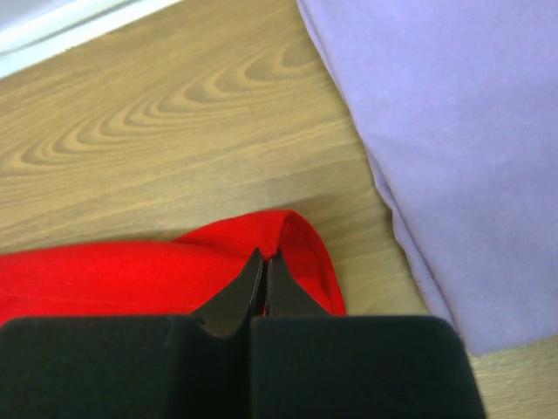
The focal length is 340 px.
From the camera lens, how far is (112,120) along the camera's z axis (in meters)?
0.228

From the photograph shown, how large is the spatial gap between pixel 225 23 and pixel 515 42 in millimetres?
155

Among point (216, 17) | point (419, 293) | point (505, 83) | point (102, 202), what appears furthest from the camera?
point (102, 202)

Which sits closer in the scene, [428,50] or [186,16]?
[428,50]

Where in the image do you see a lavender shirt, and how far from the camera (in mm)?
(436, 130), 159 mm

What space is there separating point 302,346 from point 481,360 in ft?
0.632

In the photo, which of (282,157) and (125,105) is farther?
(125,105)

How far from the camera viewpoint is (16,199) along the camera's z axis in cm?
24.9

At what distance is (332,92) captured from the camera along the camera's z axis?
194 millimetres

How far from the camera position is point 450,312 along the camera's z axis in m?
0.161

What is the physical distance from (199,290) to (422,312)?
0.423ft

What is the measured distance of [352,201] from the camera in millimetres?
193

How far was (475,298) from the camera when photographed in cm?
15.4

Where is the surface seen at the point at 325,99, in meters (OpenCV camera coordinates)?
(0.025, -0.063, 0.195)

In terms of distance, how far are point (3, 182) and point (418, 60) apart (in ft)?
0.952

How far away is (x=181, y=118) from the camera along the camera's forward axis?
216 mm

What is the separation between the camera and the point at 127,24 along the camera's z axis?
0.734 feet

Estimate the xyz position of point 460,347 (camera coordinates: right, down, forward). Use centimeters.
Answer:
(1.7, 1.3, 3.2)
